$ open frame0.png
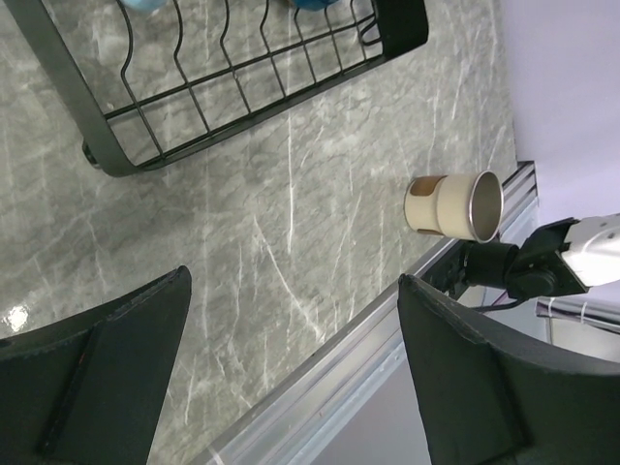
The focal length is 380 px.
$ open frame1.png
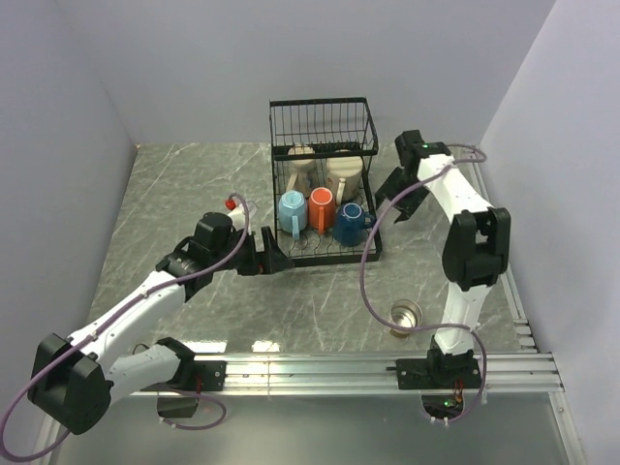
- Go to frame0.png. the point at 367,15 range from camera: 14.7 in
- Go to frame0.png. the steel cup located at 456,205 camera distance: 15.1 in
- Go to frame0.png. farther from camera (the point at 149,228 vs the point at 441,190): the point at 441,190
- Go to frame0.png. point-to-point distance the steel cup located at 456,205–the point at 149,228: 11.4 in
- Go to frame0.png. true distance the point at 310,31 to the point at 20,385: 13.3 in
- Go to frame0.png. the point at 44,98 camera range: 8.2 in
